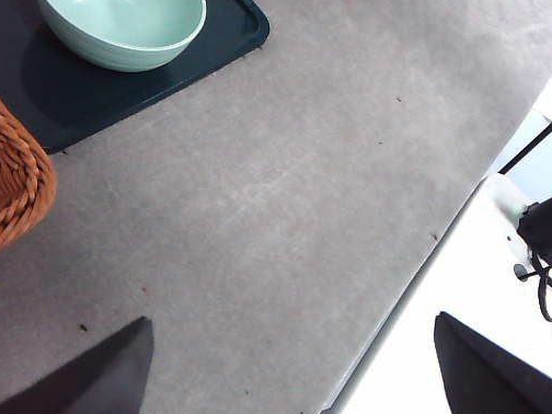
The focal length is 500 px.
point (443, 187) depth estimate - 513 millimeters
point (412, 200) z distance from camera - 485 millimeters
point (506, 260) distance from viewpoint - 505 millimeters
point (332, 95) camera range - 499 millimeters
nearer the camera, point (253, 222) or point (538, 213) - Point (253, 222)
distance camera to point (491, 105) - 621 millimeters
